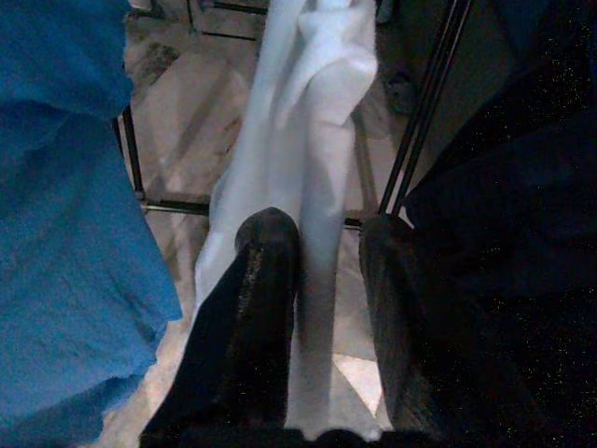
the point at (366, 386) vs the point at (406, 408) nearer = the point at (406, 408)
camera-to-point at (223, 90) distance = 38.5 inches
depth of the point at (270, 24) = 6.5 inches
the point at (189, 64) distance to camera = 39.6 inches
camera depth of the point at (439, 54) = 21.7 inches
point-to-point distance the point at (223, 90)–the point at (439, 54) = 23.4 inches
